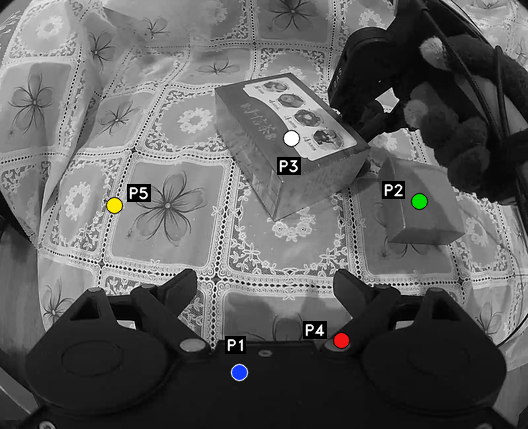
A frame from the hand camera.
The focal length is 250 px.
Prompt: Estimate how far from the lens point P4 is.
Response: around 0.061 meters

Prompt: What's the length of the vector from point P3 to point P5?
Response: around 0.189 meters

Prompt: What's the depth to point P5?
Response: around 0.225 meters

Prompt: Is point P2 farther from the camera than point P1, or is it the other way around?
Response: point P2

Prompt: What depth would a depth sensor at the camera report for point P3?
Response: around 0.196 meters

